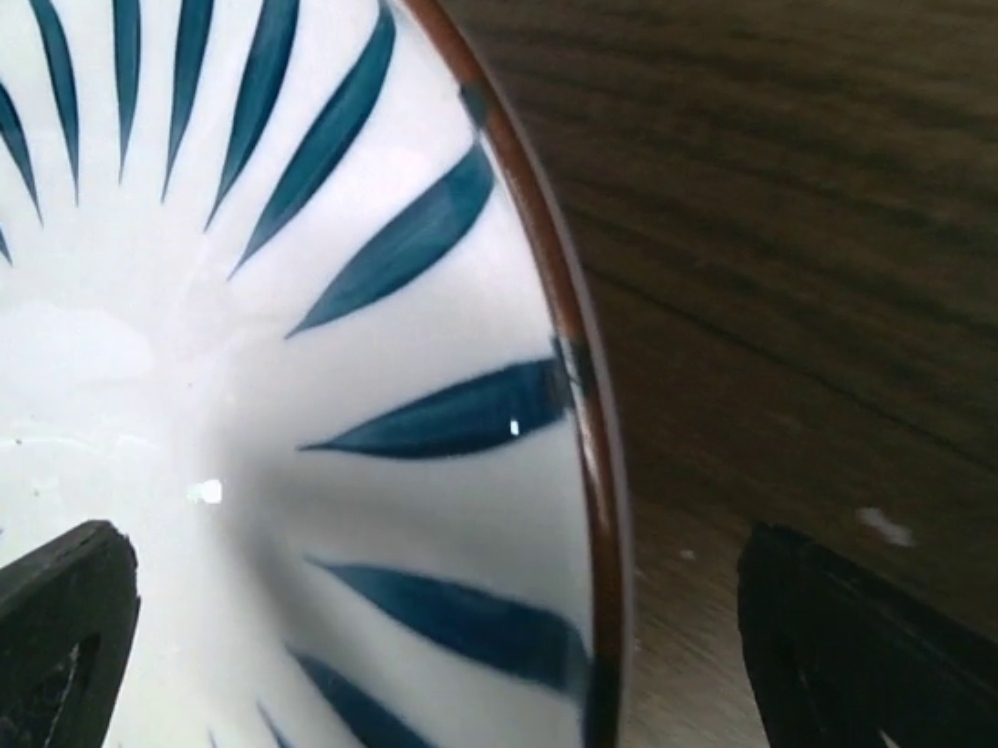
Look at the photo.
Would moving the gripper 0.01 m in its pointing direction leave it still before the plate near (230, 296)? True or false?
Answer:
true
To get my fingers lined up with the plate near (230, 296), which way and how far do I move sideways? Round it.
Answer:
0.03 m left
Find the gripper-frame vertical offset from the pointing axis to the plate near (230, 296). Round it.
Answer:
0.03 m up
